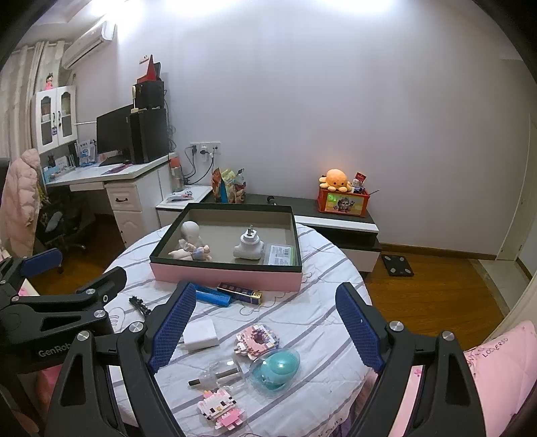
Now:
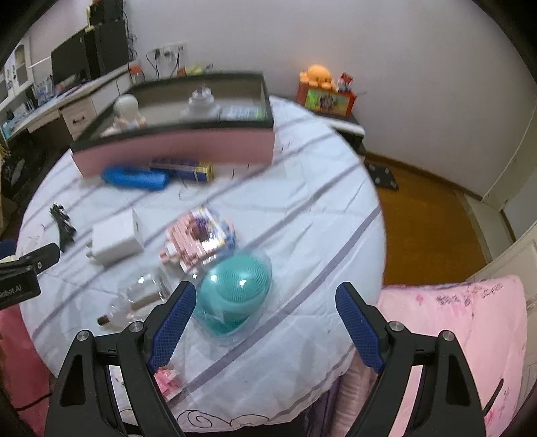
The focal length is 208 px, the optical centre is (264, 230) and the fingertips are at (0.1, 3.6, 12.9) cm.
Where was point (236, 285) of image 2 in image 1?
[280, 366]
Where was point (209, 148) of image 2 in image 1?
[259, 281]
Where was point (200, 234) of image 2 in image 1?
[258, 339]
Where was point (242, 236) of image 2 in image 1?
[282, 341]
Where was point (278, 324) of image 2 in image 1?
[302, 387]
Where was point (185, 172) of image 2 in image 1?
[243, 296]
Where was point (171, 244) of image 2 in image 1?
[241, 344]
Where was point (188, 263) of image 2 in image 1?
[252, 354]
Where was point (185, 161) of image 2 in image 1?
[244, 290]
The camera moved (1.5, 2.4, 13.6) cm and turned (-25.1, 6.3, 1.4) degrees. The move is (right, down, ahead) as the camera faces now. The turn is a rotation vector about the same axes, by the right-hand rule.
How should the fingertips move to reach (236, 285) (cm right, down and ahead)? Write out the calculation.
In image 1: (280, 366)
Lens distortion: too large to triangulate
Estimated depth: about 12.8 cm
Right of the camera = (x - centre x) * depth / focal length = (236 - 264) * 12.8 / 208 = -1.7 cm
Down from the camera = (y - centre y) * depth / focal length = (285 - 230) * 12.8 / 208 = 3.4 cm
From the fingertips = (right, down, depth) - fingertips = (-1.7, 3.4, 12.8) - (0.1, 3.6, 12.9) = (-1.8, -0.2, -0.1) cm
Between the fingers? yes
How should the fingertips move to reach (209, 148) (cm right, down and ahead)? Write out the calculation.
In image 1: (259, 281)
Lens distortion: too large to triangulate
Estimated depth: about 21.2 cm
Right of the camera: about -6.1 cm
Down from the camera: about -9.1 cm
From the fingertips = (right, down, depth) - fingertips = (-6.1, -9.1, 21.2) - (0.1, 3.6, 12.9) = (-6.2, -12.7, 8.3) cm
Between the fingers? no
